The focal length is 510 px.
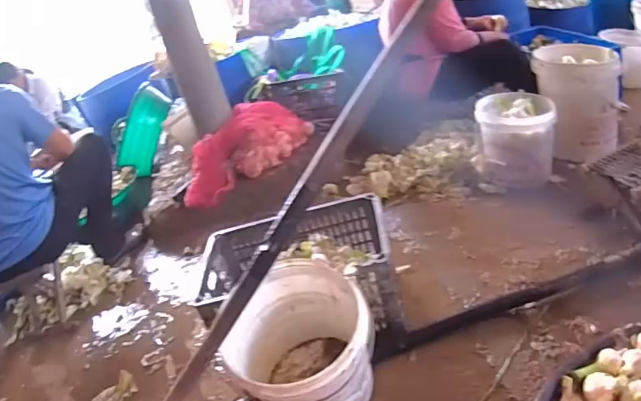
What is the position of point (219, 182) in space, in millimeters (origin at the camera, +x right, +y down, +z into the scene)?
(-362, -71, 1837)

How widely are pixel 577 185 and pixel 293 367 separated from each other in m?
1.138

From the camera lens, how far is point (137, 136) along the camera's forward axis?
2.496m

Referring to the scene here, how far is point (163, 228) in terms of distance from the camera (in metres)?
1.945

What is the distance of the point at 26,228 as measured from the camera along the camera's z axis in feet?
4.988

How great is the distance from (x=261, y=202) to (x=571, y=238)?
3.523ft

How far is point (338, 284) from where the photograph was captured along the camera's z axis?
984 millimetres

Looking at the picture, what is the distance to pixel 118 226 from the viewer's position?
79.48 inches

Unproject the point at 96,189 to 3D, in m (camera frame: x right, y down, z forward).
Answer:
(-0.879, -0.079, 1.898)

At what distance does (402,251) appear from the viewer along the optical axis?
4.817 feet

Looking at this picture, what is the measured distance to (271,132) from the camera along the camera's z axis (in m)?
1.966

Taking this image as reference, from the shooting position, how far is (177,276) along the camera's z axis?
5.642 feet

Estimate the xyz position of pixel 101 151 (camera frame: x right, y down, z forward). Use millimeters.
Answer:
(-851, -226, 1888)

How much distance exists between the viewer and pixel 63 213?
1.628 m
